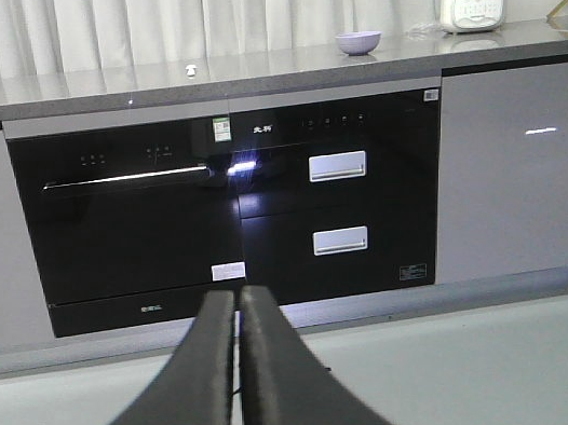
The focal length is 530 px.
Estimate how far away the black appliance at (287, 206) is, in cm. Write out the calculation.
True size ≈ 116.3 cm
Edges: (31, 238), (436, 188)
Apparent size = sqrt((436 - 31)^2 + (238 - 188)^2) = 408 px
Depth = focal length * true size / apparent size = 530 * 116.3 / 408 = 151.1 cm
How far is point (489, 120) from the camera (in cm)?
151.7
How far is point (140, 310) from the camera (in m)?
1.61
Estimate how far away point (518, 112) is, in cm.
151.6
